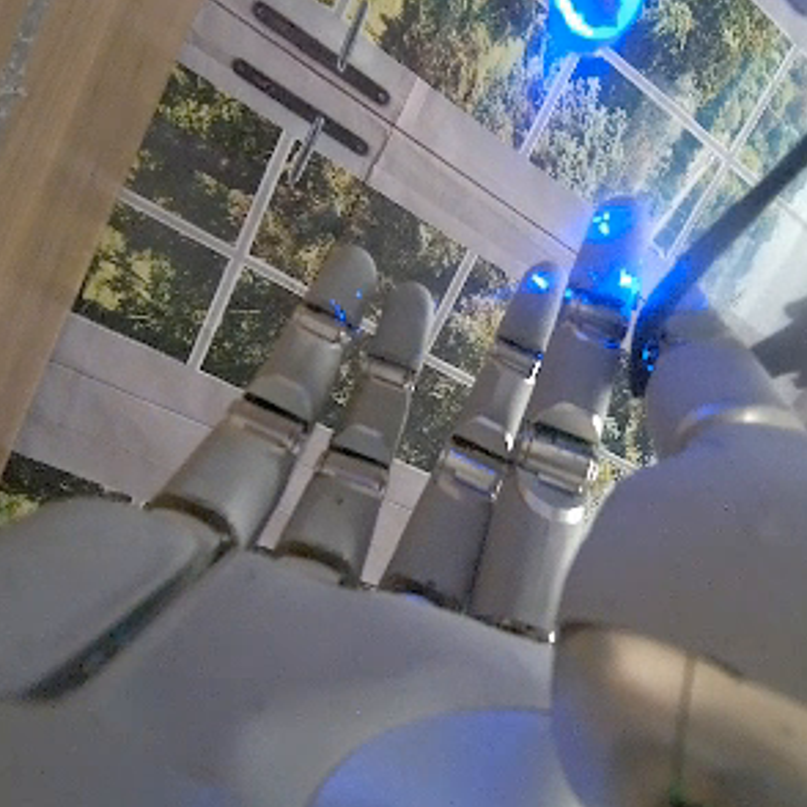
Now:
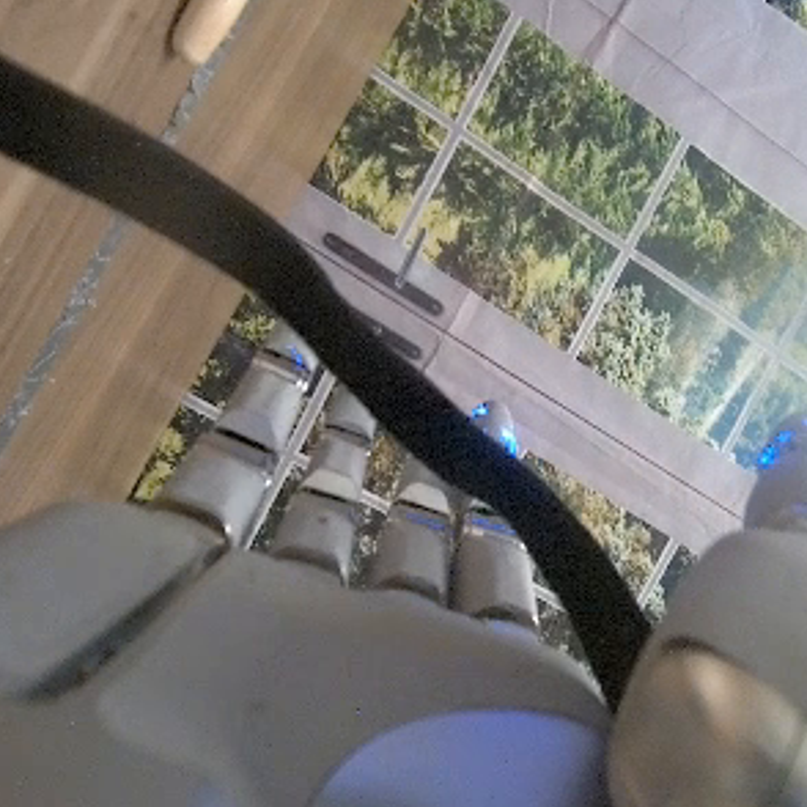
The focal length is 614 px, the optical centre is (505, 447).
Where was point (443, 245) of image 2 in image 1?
[387, 22]
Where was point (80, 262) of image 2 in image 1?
[5, 44]
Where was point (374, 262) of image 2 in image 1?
[312, 39]
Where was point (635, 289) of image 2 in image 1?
[591, 81]
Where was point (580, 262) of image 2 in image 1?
[535, 47]
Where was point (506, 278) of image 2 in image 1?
[456, 64]
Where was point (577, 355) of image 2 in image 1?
[530, 155]
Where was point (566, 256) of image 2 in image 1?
[520, 40]
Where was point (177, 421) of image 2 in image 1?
[115, 218]
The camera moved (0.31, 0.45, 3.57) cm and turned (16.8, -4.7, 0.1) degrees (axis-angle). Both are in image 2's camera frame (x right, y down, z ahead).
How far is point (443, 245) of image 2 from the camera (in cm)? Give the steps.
Match in image 1: (387, 22)
Lens distortion: small, but non-square pixels can throw off triangulation
Depth by eye ≈ 58.6 cm
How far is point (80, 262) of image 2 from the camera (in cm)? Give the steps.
Match in image 1: (5, 44)
Lens distortion: small, but non-square pixels can throw off triangulation
Depth by eye ≈ 29.5 cm
